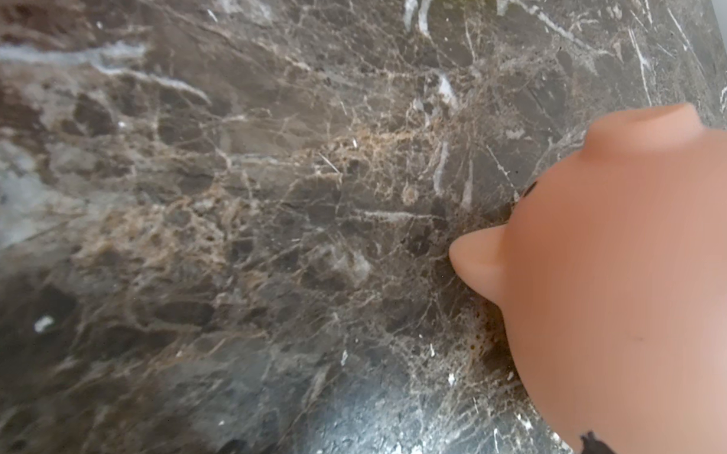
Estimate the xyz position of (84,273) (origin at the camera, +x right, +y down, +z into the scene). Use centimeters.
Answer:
(-6.4, 1.0, 10.2)

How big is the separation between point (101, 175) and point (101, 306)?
3.0 centimetres

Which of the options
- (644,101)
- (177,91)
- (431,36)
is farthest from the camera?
(644,101)

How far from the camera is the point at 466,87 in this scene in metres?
0.184

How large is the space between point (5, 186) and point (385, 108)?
4.35 inches

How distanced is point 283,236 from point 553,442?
0.149 meters

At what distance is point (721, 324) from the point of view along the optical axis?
8.5cm

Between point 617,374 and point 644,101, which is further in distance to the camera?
point 644,101

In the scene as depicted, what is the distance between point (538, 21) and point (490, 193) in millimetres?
120

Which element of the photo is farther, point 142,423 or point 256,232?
point 256,232

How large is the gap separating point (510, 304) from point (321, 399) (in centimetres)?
6.7

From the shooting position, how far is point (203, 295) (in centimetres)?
11.3

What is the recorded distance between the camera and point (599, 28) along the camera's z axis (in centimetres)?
26.8

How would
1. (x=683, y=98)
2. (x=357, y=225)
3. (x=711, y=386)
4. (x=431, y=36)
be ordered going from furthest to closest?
(x=683, y=98)
(x=431, y=36)
(x=357, y=225)
(x=711, y=386)

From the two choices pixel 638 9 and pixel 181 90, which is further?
pixel 638 9

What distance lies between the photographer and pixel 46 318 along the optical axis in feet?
0.318

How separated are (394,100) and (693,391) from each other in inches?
5.16

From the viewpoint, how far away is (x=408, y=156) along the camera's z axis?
158mm

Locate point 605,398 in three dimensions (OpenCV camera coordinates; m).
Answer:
(0.069, 0.046, 0.104)

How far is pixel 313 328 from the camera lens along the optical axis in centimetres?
12.6

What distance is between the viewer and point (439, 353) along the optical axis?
5.82 inches

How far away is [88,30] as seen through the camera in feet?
0.368

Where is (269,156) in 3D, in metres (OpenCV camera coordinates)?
(-0.028, -0.021, 0.129)
